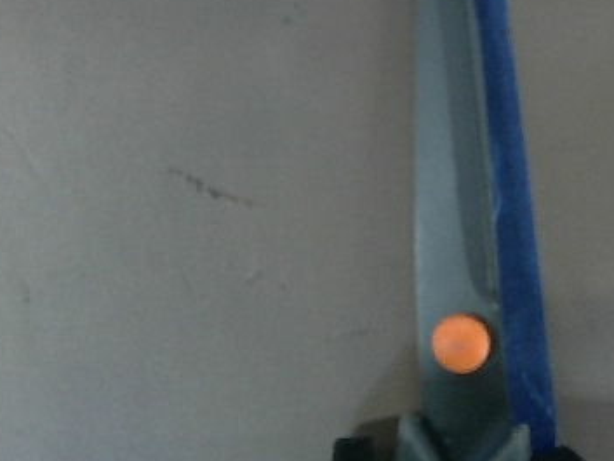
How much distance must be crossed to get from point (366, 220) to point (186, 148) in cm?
3.6

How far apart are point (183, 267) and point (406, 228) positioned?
4.3cm

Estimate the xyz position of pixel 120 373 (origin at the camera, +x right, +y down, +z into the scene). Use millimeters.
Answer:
(-36, 27, 162)

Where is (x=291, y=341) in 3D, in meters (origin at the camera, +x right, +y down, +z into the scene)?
(-0.003, 0.021, 0.155)

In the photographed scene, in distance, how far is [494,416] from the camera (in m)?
0.141

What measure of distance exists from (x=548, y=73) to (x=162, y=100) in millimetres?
70

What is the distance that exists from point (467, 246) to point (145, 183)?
2.40 inches

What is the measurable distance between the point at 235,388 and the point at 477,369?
0.155 feet

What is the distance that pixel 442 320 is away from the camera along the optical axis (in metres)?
0.141

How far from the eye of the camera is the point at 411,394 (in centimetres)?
15.3

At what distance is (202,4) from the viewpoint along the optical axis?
0.479 feet

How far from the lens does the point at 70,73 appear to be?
6.01 inches

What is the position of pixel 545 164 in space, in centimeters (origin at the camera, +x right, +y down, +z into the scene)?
(4.3, -1.2, 14.1)

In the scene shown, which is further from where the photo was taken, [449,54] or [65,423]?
[65,423]

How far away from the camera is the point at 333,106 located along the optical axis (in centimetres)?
14.5

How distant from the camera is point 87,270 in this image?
0.159 meters

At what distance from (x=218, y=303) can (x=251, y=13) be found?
54mm

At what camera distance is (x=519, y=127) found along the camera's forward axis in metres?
0.140

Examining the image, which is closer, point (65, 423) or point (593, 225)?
point (593, 225)

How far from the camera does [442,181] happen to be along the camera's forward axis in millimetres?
139

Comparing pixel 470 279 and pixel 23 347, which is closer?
pixel 470 279
